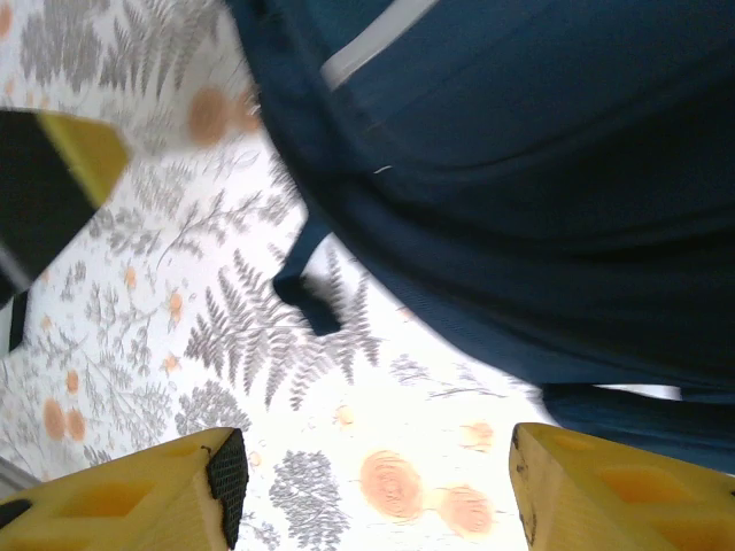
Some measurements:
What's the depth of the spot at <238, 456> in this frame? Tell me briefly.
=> The depth of the spot at <238, 456> is 3.5 inches.
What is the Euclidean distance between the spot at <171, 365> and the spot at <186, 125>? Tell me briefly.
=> The real-world distance between the spot at <171, 365> and the spot at <186, 125> is approximately 6.6 inches.
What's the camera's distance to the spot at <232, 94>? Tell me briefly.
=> The z-distance from the camera to the spot at <232, 94> is 11.0 inches.
